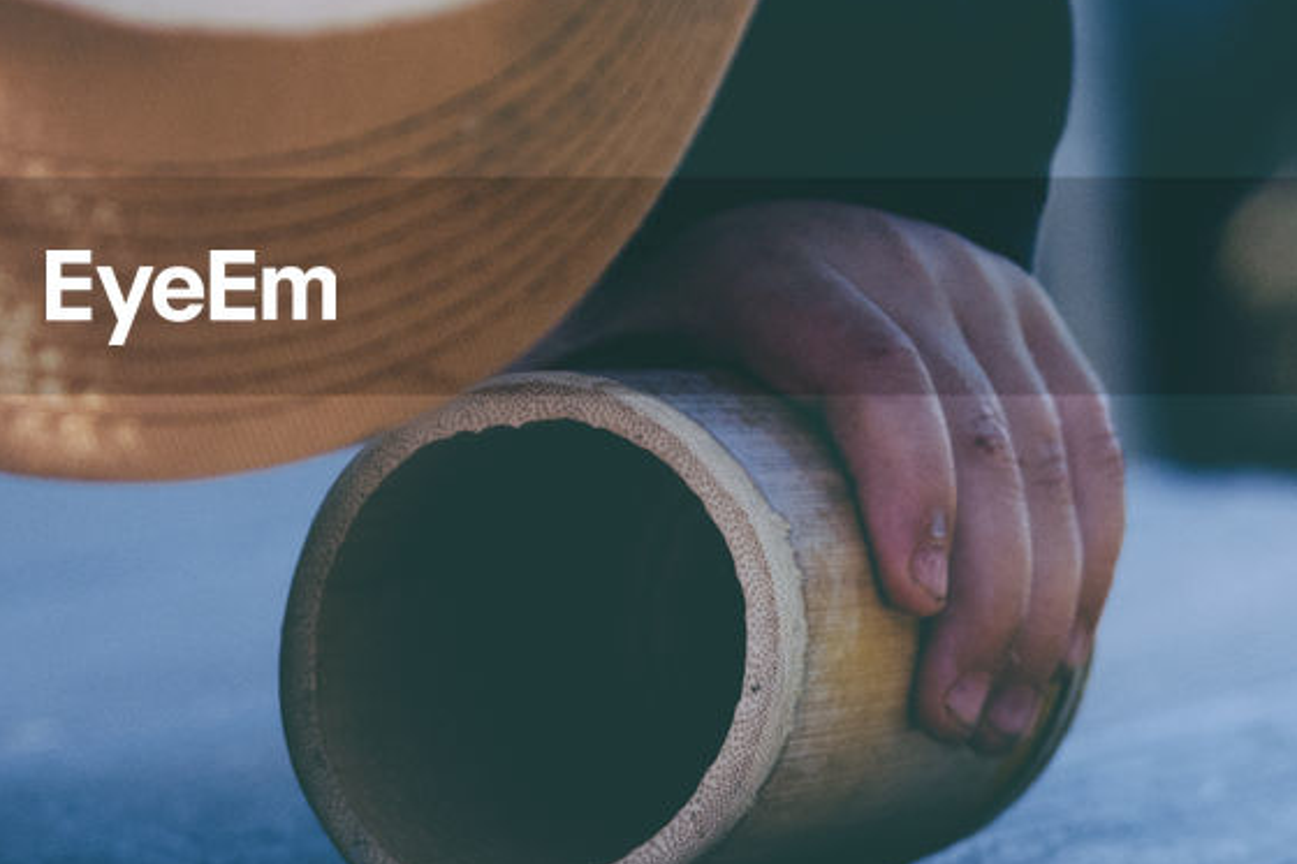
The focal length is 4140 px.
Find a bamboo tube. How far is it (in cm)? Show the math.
Location: (612, 659)
Edge pixels: (292, 601), (1057, 742)
Size in pixels = √((1057 - 292)² + (742 - 601)²) = 778 px
Physical size ≈ 10.3 cm
Depth = focal length × physical size / size in pixels = 4140 × 10.3 / 778 = 54.8 cm
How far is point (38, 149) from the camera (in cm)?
45.7
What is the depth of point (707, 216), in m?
0.580
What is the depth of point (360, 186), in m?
0.468
